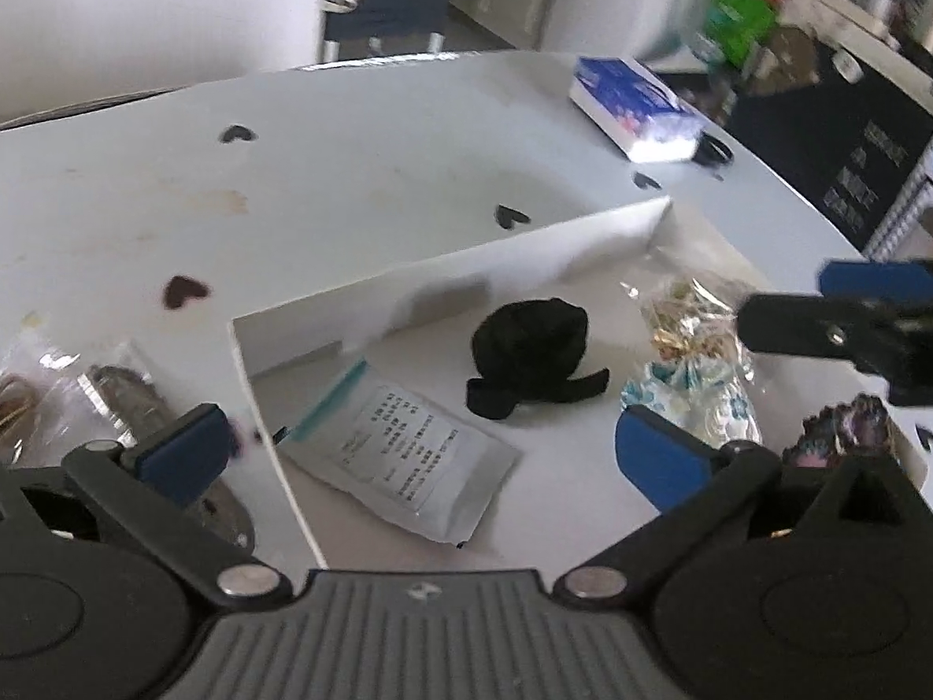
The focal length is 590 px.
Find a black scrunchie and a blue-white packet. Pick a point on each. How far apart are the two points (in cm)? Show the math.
Black scrunchie: pixel (526, 350), depth ≈ 29.4 cm
Blue-white packet: pixel (421, 468), depth ≈ 26.8 cm
Gap in the image plane ≈ 7.5 cm
Depth gap = 29.4 - 26.8 = 2.6 cm
Total distance = sqrt(gap in the image plane^2 + depth gap^2) = sqrt(7.5^2 + 2.6^2) = 7.9 cm
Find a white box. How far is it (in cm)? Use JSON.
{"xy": [565, 499], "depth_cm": 27.0}
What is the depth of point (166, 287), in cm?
33.0
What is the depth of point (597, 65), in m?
0.545
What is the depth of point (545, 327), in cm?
30.0
